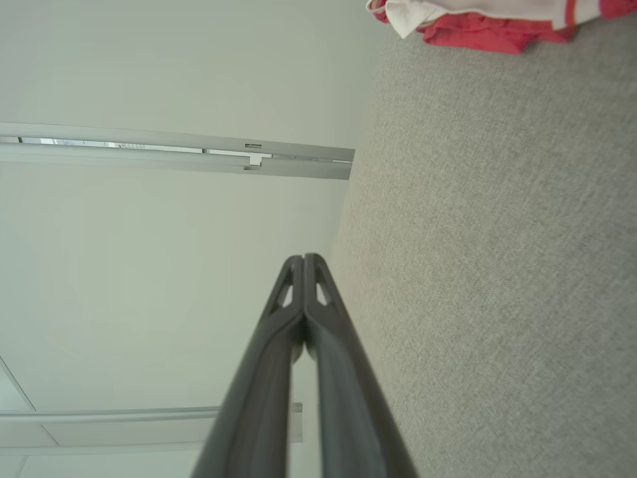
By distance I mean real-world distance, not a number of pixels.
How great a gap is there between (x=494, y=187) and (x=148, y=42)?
0.545 m

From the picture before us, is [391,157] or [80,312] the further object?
[80,312]

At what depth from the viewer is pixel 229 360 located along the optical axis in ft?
3.040

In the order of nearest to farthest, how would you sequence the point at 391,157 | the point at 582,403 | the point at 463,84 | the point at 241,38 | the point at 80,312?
the point at 582,403 → the point at 463,84 → the point at 391,157 → the point at 241,38 → the point at 80,312

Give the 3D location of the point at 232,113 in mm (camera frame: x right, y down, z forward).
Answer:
(-154, -224, 573)

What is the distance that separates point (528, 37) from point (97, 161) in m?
0.636

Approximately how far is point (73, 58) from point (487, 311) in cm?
63.3

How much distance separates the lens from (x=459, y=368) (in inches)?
7.69

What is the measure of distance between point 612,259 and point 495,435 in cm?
10.5

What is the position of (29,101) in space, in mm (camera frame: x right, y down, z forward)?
(-466, -222, 478)

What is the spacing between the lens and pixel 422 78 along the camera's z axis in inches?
9.45

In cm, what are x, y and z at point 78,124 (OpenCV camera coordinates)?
(-40.6, -19.4, 51.4)

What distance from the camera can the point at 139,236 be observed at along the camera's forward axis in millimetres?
652

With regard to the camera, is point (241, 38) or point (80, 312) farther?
point (80, 312)

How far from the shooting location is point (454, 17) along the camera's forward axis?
182 millimetres

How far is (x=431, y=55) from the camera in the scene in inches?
9.06

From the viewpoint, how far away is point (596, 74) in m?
0.127

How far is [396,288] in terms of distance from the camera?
0.265 meters

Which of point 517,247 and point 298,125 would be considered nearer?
point 517,247

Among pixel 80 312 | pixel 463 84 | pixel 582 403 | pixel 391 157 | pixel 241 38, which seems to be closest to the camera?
pixel 582 403

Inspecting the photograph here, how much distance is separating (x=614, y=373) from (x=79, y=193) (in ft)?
2.396

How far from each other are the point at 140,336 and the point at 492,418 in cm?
84.4

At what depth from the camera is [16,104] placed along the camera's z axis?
1.555 ft
